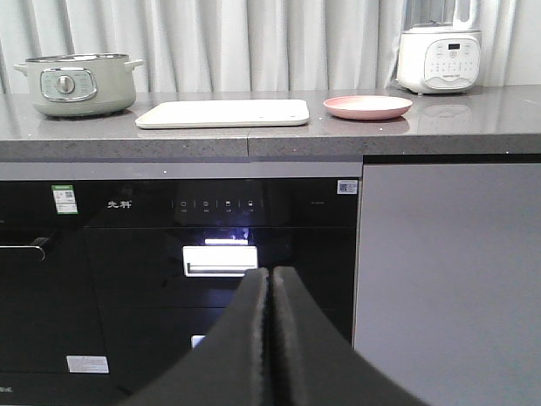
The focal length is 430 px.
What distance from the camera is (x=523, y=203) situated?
86.1 cm

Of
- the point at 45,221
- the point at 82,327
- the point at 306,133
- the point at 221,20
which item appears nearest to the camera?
the point at 306,133

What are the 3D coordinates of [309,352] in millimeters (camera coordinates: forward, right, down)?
(77, 7, 26)

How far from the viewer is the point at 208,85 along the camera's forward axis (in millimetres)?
1481

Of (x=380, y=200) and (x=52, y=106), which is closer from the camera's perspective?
(x=380, y=200)

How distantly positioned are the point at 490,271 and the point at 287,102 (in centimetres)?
62.0

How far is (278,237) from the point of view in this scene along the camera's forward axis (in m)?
0.920

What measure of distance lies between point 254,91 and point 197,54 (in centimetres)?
22.5

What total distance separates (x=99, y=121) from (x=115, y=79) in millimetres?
119

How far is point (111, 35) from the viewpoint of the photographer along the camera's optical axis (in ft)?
4.602

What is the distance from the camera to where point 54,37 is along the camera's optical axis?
4.607 feet

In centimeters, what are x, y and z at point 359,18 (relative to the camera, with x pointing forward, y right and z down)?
(132.9, 27.6, -57.0)

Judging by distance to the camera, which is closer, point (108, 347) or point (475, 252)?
point (475, 252)

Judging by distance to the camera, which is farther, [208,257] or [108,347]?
[108,347]

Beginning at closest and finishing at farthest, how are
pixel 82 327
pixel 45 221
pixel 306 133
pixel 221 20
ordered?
pixel 306 133 → pixel 45 221 → pixel 82 327 → pixel 221 20

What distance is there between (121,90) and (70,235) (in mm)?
370

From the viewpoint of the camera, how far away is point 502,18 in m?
1.295

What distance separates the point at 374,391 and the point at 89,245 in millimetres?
988

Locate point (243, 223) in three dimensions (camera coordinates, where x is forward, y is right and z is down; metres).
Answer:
(0.913, -0.056, 0.043)

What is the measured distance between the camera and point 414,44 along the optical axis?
1193 mm

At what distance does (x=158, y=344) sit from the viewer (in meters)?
1.062

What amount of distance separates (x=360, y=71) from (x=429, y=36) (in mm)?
269

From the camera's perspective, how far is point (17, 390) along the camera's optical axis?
1139 millimetres
